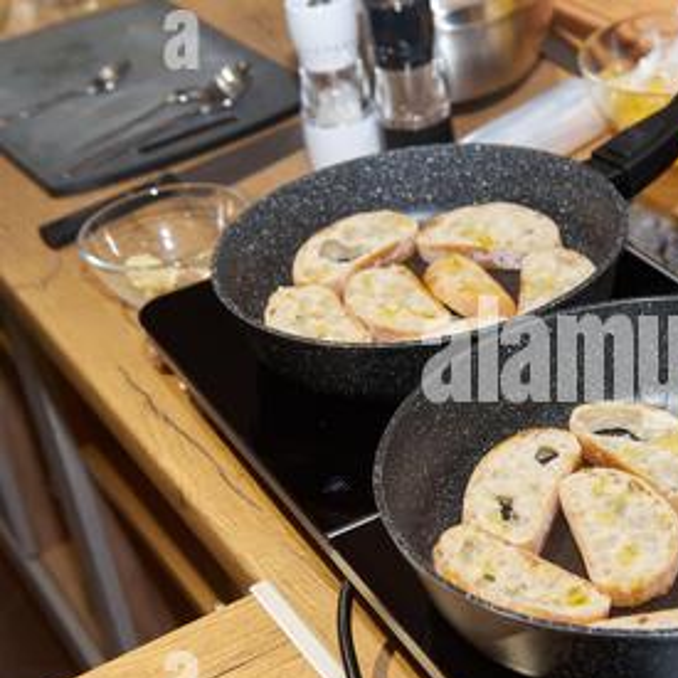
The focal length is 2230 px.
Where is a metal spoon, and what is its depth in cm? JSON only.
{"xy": [181, 99], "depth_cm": 169.7}
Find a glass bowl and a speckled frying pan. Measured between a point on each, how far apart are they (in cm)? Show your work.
Glass bowl: at (159, 237), depth ≈ 150.9 cm
Speckled frying pan: at (454, 188), depth ≈ 140.7 cm
Gap across the image ≈ 20.6 cm
Depth gap = 150.9 - 140.7 = 10.2 cm
Distance = √(gap across the image² + depth gap²) = √(20.6² + 10.2²) = 23.0 cm
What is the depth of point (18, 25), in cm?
189.0
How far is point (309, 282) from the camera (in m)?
1.322
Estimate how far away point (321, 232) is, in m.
1.357
